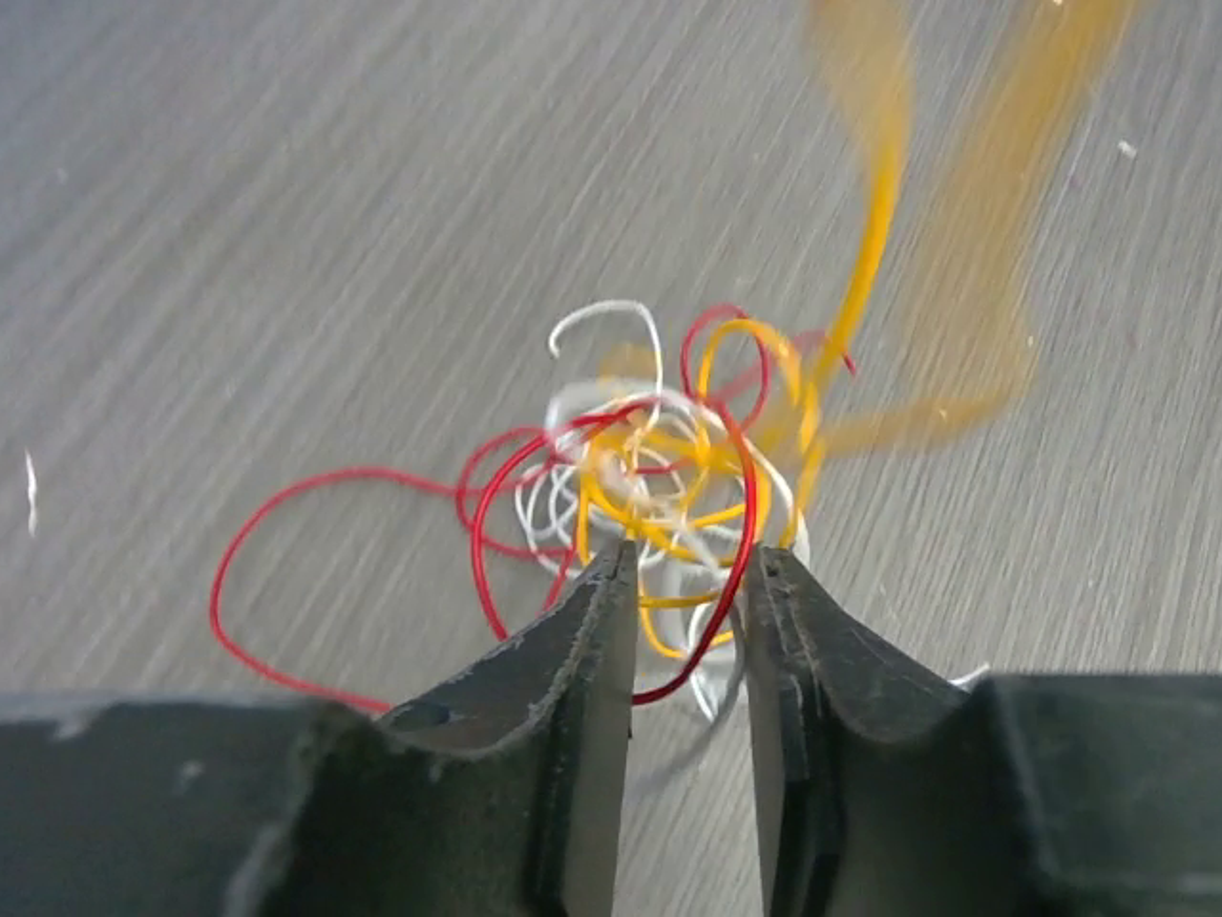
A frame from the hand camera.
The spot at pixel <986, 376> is 0.000 metres above the tabletop.
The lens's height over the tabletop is 0.263 metres.
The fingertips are 0.117 metres off the tabletop.
